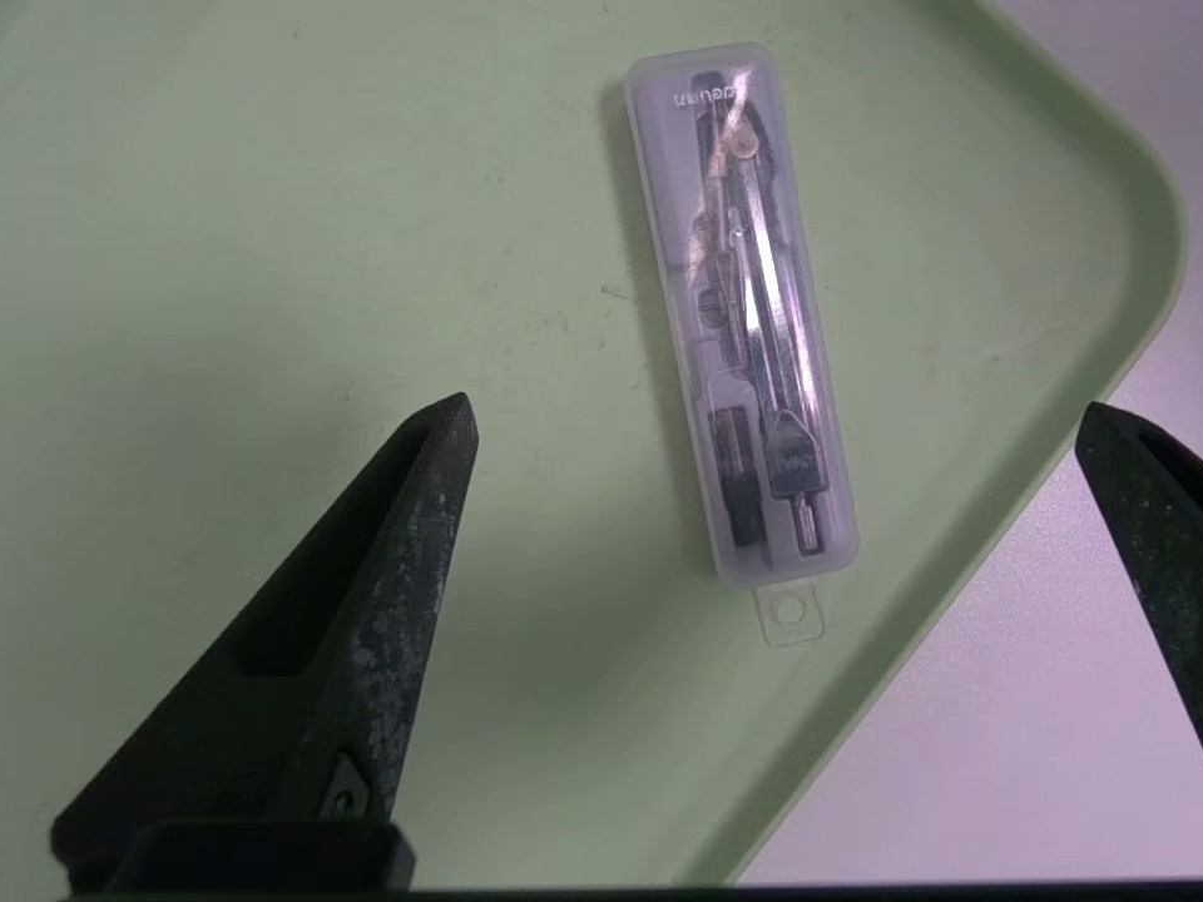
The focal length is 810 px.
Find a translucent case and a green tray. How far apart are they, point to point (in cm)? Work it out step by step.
Translucent case: pixel (703, 92), depth ≈ 18.6 cm
Green tray: pixel (281, 214), depth ≈ 19.2 cm
Gap across the image ≈ 10.5 cm
Depth gap = 19.2 - 18.6 = 0.6 cm
Total distance = sqrt(gap across the image^2 + depth gap^2) = sqrt(10.5^2 + 0.6^2) = 10.5 cm
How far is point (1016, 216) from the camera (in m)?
0.206
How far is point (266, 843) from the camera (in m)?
0.058
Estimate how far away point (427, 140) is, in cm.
19.3
